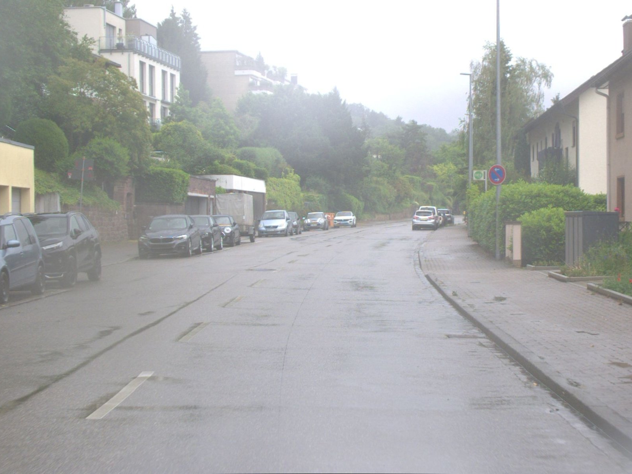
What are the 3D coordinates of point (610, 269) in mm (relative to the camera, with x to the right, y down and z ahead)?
(5995, 648, 27550)

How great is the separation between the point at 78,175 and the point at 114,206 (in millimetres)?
3989

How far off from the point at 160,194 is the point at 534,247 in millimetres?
32050

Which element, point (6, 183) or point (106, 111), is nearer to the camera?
point (6, 183)

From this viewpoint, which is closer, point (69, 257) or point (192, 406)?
point (192, 406)

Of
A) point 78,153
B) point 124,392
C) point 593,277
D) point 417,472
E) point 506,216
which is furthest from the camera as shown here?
point 78,153

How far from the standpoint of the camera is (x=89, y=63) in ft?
204

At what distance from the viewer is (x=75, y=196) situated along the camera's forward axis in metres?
50.5

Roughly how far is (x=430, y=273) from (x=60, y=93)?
36.2m

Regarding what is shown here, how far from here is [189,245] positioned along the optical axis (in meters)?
46.8

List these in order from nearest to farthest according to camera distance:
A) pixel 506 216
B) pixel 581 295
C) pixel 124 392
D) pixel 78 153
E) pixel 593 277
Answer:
pixel 124 392, pixel 581 295, pixel 593 277, pixel 506 216, pixel 78 153

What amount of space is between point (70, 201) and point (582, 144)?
29.7 metres

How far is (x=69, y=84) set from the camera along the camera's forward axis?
61769 mm

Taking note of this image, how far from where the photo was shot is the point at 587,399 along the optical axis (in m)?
11.1

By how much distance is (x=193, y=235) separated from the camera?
46.9 meters

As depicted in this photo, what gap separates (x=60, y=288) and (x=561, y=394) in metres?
17.8

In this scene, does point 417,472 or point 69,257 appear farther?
point 69,257

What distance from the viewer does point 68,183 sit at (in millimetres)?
52541

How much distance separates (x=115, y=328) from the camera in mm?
17982

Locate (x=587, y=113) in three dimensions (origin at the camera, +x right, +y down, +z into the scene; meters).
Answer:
(13.47, -6.06, 67.04)

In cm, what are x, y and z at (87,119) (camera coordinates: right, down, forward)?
(-1039, -530, 6154)

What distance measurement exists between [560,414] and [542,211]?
27468 millimetres

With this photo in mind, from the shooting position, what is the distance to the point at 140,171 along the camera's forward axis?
64.6 metres
